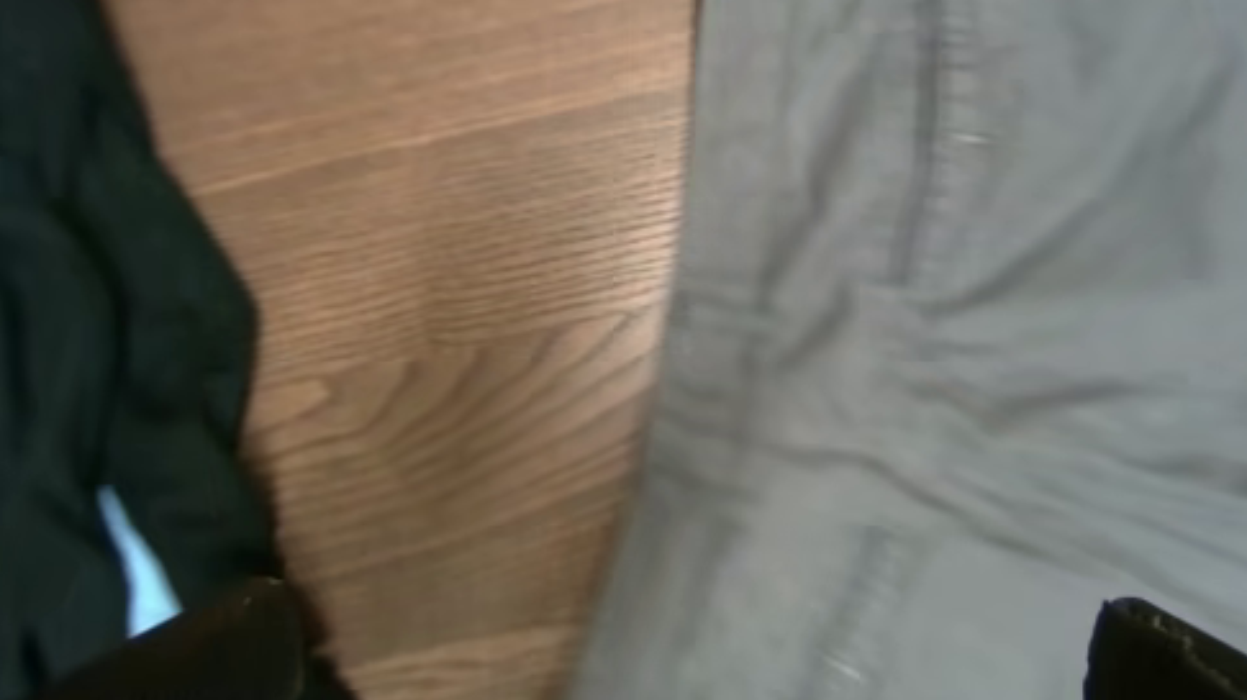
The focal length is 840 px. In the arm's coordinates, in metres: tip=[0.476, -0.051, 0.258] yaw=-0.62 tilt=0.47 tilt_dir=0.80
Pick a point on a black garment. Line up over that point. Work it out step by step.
Black garment: at (65, 316)
Spot straight below the gripper: (651, 413)
Offset right in the picture ≈ -0.220 m
Offset up in the picture ≈ 0.040 m
Picture right, in the arm's axes = (cos(yaw), sin(yaw)) = (cos(-0.62), sin(-0.62)) = (0.814, -0.581)
Picture up, in the arm's axes = (-sin(yaw), cos(yaw)) = (0.581, 0.814)
Move = offset right × picture right + offset up × picture up = -0.220 × (0.814, -0.581) + 0.040 × (0.581, 0.814) = (-0.156, 0.160) m
Target = tip + move = (0.476, -0.051) + (-0.156, 0.160) = (0.320, 0.109) m
Distance to move = √((-0.156)² + 0.160²) = 0.223 m
Lined up before the move (within 0.02 m)? 0.223 ≥ 0.02, so no
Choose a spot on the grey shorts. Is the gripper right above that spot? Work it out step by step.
Grey shorts: at (1091, 329)
Spot straight below the gripper: (651, 413)
Offset right in the picture ≈ 0.196 m
Offset up in the picture ≈ 0.038 m
Picture right, in the arm's axes = (cos(yaw), sin(yaw)) = (cos(-0.62), sin(-0.62)) = (0.814, -0.581)
Picture up, in the arm's axes = (-sin(yaw), cos(yaw)) = (0.581, 0.814)
Move = offset right × picture right + offset up × picture up = 0.196 × (0.814, -0.581) + 0.038 × (0.581, 0.814) = (0.182, -0.083) m
Target = tip + move = (0.476, -0.051) + (0.182, -0.083) = (0.658, -0.134) m
Distance to move = √(0.182² + (-0.083)²) = 0.200 m
Lined up (within 0.02 m)? 0.200 ≥ 0.02, so no
